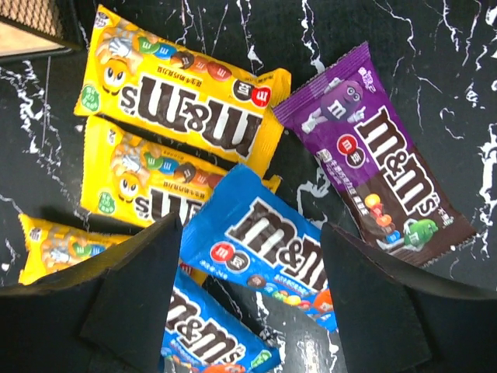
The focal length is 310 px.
Would someone who claims the yellow packet seen at 144,81 lies left of the image centre be mistaken? no
If I tell the robot to shift its gripper rightward in the camera frame, will that help it reach the yellow packet seen at 144,81? no
